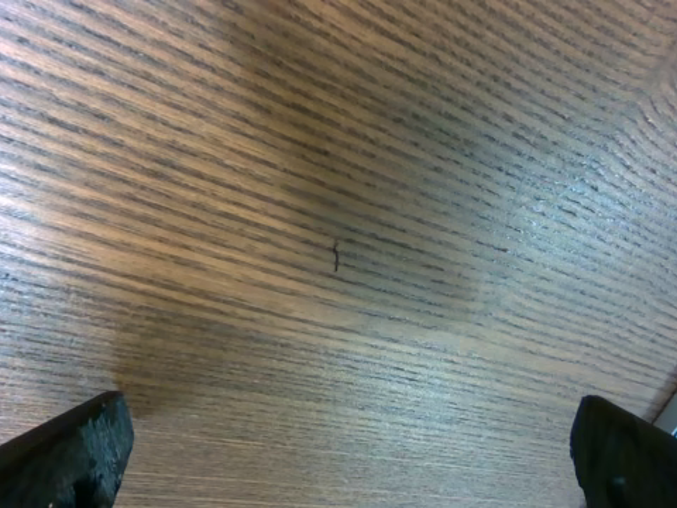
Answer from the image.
(1) Work out how far the point at (x=89, y=88) is from the camera's viewpoint. A rough figure will do.
Solution: 7 centimetres
(2) From the camera, how far is the point at (x=413, y=442)? A rough figure will do.
Solution: 13 centimetres
(3) How far is the point at (x=413, y=442) located from the point at (x=349, y=246)? A rough figure will do.
Solution: 7 centimetres
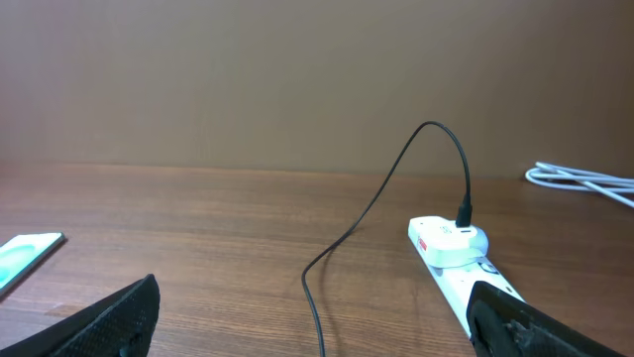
(4) Work out how far the point at (x=357, y=176) is from the camera's viewpoint. A rough figure will do.
Solution: 62 centimetres
(5) From the camera, how far is the point at (x=516, y=191)? A rough figure will do.
Solution: 55 centimetres
(6) How far is the point at (x=357, y=176) located from the point at (x=249, y=20)? A rough figure will do.
Solution: 34 centimetres
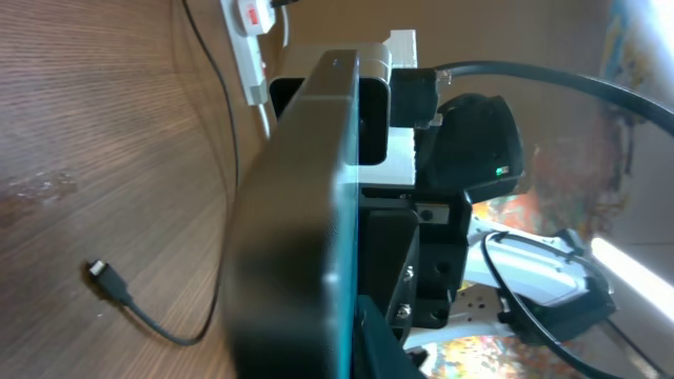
(7) Work out how far the point at (x=133, y=85) is from the camera's viewpoint. A rough figure will do.
Solution: 25 centimetres
(8) From the camera, how far is the point at (x=509, y=183)? A rough figure will do.
Solution: 21 centimetres
(9) How far is the point at (x=214, y=31) located from the point at (x=454, y=335)? A rough figure will do.
Solution: 47 centimetres
